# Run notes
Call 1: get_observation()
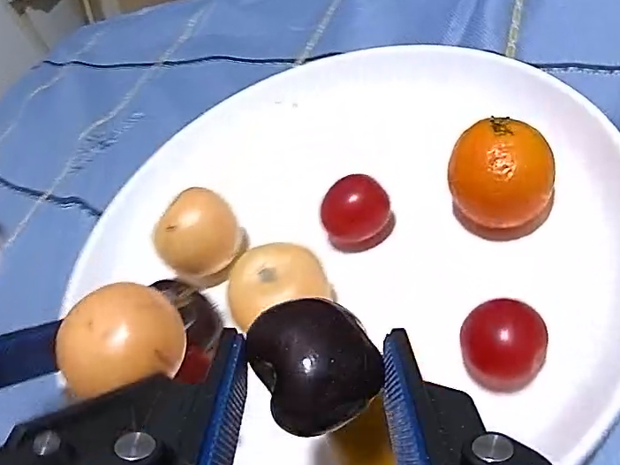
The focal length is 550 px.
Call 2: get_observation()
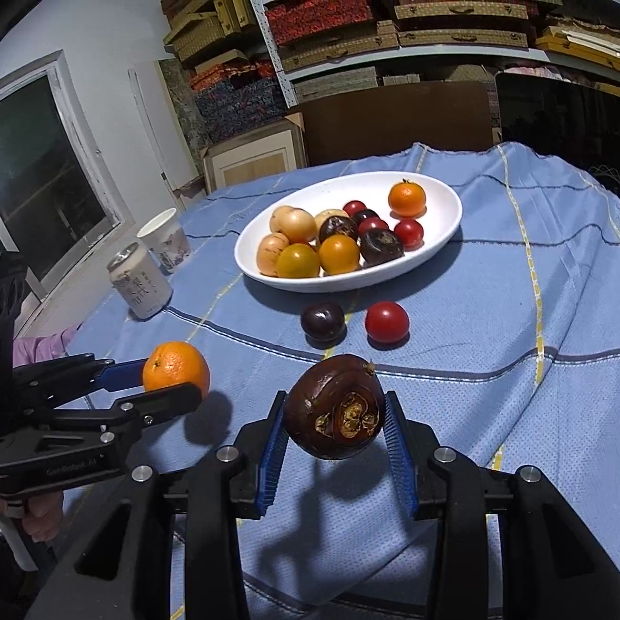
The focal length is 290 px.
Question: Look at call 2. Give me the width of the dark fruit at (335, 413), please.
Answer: 4.0 cm

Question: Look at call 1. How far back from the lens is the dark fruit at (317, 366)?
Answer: 11.2 cm

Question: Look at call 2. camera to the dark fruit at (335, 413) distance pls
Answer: 10.1 cm

